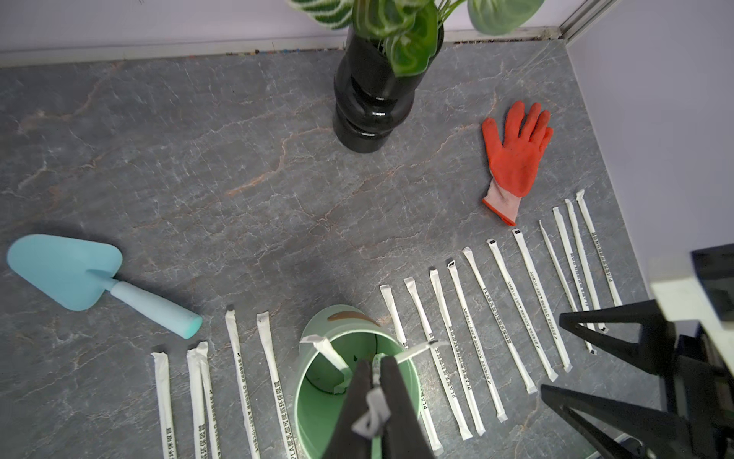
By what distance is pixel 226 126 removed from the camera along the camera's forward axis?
36.3cm

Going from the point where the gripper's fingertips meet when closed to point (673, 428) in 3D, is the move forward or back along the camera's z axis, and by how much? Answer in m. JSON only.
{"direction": "forward", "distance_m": 0.047}

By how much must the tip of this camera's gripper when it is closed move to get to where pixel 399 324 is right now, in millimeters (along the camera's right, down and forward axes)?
(42, 82, 278)

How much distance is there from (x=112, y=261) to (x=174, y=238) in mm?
64

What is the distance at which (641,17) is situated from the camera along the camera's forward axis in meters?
0.464

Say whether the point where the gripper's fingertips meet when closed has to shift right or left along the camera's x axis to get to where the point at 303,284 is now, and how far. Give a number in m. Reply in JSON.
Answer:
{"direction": "left", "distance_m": 0.092}

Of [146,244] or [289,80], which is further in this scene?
[289,80]

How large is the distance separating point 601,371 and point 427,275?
1.167 feet

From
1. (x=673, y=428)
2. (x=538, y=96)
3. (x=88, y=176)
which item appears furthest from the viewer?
(x=538, y=96)

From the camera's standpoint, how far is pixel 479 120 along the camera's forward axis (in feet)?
1.533

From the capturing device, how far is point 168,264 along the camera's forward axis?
0.323m

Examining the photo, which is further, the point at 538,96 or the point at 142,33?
the point at 538,96

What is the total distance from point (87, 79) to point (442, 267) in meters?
0.539

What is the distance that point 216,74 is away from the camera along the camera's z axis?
0.369 meters

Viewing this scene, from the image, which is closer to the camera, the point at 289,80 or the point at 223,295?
the point at 223,295

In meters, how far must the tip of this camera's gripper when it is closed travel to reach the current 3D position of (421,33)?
0.169

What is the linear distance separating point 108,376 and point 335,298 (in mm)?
267

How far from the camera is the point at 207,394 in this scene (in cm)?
30.6

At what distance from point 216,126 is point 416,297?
0.366 meters

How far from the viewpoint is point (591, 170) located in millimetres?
516

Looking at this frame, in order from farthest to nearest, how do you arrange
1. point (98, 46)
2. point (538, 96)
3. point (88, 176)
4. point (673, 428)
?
point (538, 96)
point (98, 46)
point (88, 176)
point (673, 428)

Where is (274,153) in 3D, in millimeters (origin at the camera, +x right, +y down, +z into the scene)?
(-138, -99, 374)

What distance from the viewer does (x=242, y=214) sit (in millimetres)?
352

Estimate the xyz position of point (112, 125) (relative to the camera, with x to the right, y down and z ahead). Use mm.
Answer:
(-331, -122, 331)

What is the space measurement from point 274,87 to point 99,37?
0.744 ft

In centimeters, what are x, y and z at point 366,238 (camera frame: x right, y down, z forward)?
(-0.6, 1.7, 38.7)

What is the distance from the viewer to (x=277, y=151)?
37.5 cm
